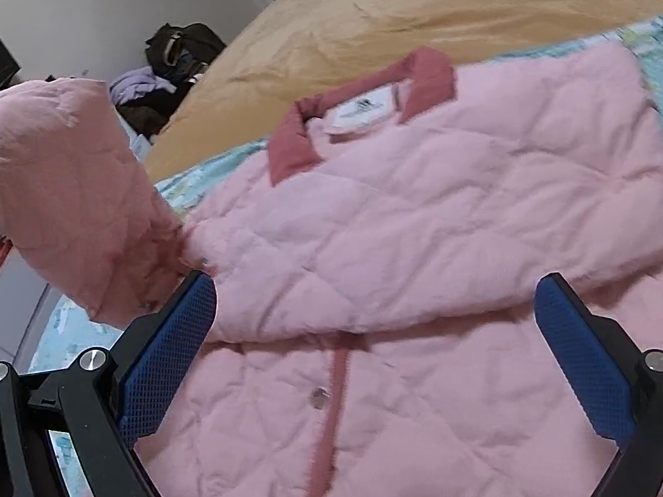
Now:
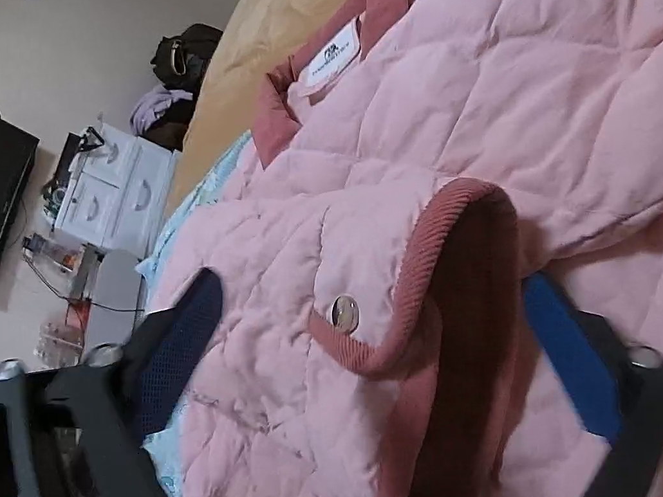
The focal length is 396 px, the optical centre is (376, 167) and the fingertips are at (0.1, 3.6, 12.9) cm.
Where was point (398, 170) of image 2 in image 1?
[429, 214]
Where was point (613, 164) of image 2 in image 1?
[590, 242]
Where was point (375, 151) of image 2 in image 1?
[405, 193]
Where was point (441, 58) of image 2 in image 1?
[485, 148]
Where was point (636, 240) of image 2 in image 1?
[593, 295]
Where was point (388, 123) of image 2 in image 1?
[425, 177]
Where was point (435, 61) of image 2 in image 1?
[480, 149]
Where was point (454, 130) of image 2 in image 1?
[485, 201]
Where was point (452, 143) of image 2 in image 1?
[483, 208]
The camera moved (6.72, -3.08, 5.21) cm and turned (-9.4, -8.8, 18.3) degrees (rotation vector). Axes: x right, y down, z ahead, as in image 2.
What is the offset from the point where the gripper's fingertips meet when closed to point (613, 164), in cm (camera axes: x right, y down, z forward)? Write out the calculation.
Match in image 1: (590, 242)
Lens distortion: noticeable, but triangulation still works here
Corrected for the turn = (590, 242) rotated by (9.4, 8.8, -18.3) degrees = (679, 93)
Shift in y = 93 − 164 = -71 px
Pixels from centre = 93 − 167 = -74 px
Depth = (focal length × move down − pixels from centre × move ahead) ÷ shift = (396 × (-3.08) − (-74) × 5.21) ÷ (-71) = (-1219.68 − (-385.54)) ÷ (-71) = -834.14 ÷ (-71) = 11.7 cm
Right of the camera ≈ 8.0 cm
Down from the camera ≈ -0.1 cm
Offset = (right, down, depth) − fingertips = (8.0, -0.1, 11.7) − (0.1, 3.6, 12.9) = (7.9, -3.7, -1.2) cm
If I closed now, would that point be between the fingertips? no
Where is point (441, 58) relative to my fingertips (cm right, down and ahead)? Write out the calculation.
Match in image 1: (485, 148)
Lens distortion: small
Corrected for the turn = (485, 148) rotated by (9.4, 8.8, -18.3) degrees = (534, 33)
Shift in x = 534 − 441 = 93 px
Pixels from centre = 534 − 376 = 158 px
Depth = (focal length × move right − pixels from centre × move ahead) ÷ shift = (396 × 6.72 − 158 × 5.21) ÷ 93 = (2661.12 − 823.18) ÷ 93 = 1837.94 ÷ 93 = 19.8 cm
Right of the camera ≈ 3.4 cm
Down from the camera ≈ -5.7 cm
Offset = (right, down, depth) − fingertips = (3.4, -5.7, 19.8) − (0.1, 3.6, 12.9) = (3.3, -9.3, 6.9) cm
If I closed now, would that point be between the fingertips? no
